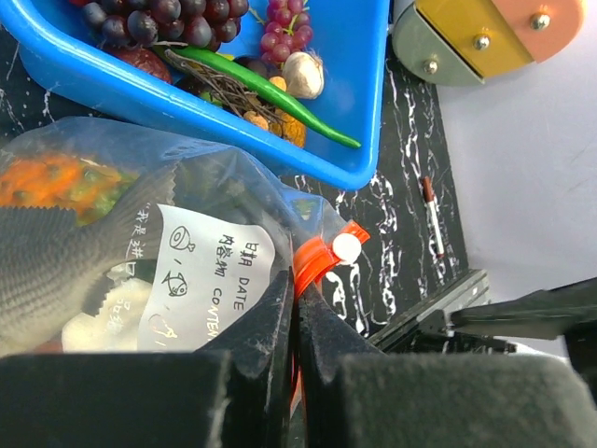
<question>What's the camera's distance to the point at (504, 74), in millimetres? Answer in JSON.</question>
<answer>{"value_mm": 701}</answer>
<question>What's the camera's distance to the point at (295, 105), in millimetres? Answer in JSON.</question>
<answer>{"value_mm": 361}</answer>
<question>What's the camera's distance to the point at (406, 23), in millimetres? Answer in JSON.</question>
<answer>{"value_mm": 550}</answer>
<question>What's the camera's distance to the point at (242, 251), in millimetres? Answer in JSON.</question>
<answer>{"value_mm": 161}</answer>
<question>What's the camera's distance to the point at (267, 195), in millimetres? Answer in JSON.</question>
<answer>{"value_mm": 175}</answer>
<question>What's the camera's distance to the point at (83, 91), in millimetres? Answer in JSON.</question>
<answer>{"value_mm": 291}</answer>
